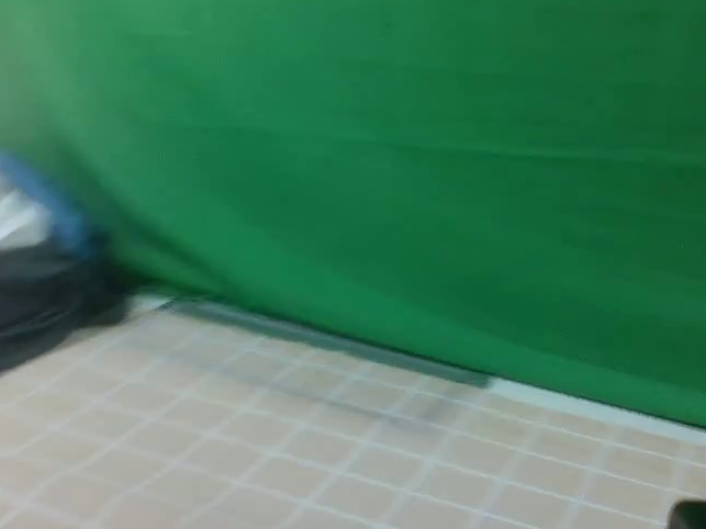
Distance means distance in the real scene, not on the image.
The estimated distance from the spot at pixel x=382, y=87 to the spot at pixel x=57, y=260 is 11.9 inches.
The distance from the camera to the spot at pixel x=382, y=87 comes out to 28.7 inches.
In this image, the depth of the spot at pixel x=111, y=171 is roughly 34.7 inches.
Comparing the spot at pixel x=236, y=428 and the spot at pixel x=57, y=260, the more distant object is the spot at pixel x=57, y=260.
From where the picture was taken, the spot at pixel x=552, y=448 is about 25.7 inches away.
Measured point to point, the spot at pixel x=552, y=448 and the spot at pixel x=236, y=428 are 8.3 inches apart.
